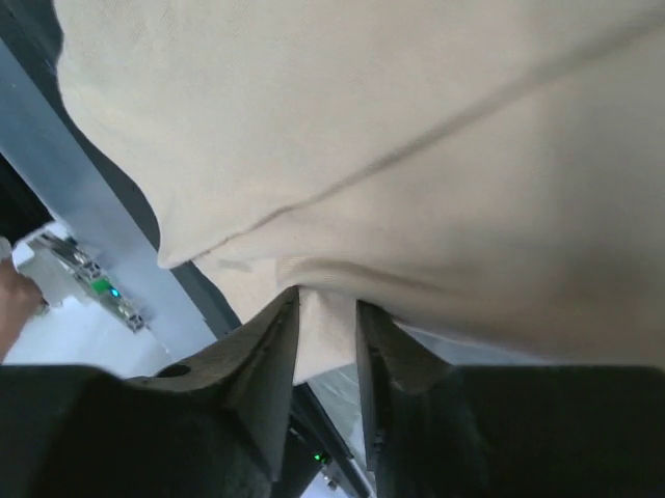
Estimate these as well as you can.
Prompt: Robot, how far are your fingertips from the tan cloth at (447,163), in m? A rough figure will do.
Response: Around 0.07 meters to the tan cloth at (447,163).

